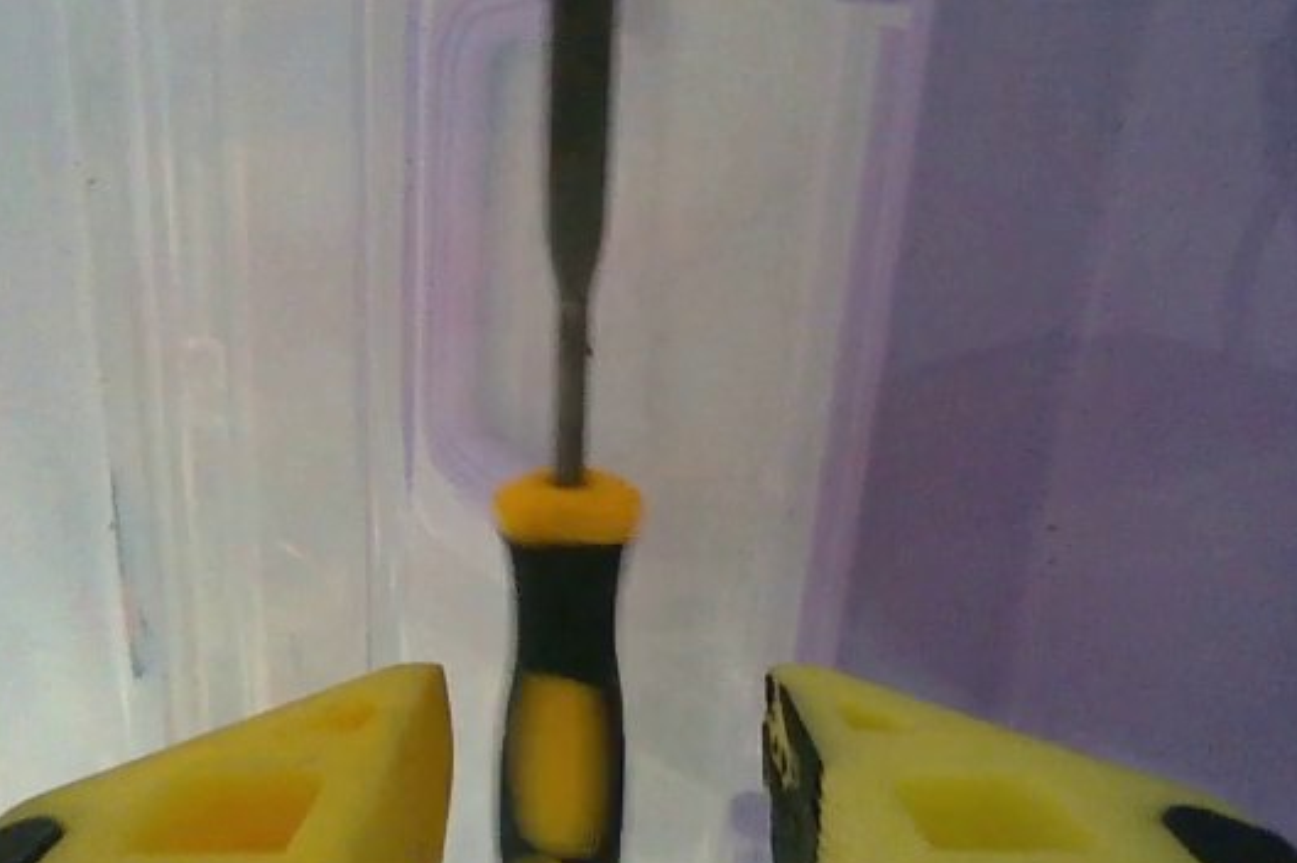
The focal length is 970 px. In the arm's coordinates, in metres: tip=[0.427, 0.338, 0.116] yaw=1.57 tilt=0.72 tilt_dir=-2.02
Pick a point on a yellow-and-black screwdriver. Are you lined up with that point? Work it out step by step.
Yellow-and-black screwdriver: pixel (557, 744)
Where the gripper would land if it went straight down: (947, 474)
Offset right in the picture ~ -0.018 m
Offset up in the picture ~ -0.017 m
Picture right, in the arm's axes = (cos(yaw), sin(yaw)) = (cos(1.57), sin(1.57)) = (0.001, 1.000)
Picture up, in the arm's axes = (-sin(yaw), cos(yaw)) = (-1.000, 0.001)
Move = offset right * picture right + offset up * picture up = -0.018 * (0.001, 1.000) + (-0.017) * (-1.000, 0.001) = (0.017, -0.018) m
Target = tip + move = (0.427, 0.338) + (0.017, -0.018) = (0.444, 0.320) m
Distance to move = sqrt(0.017**2 + (-0.018)**2) = 0.025 m
Lined up (within 0.02 m)? 0.025 >= 0.02, so no
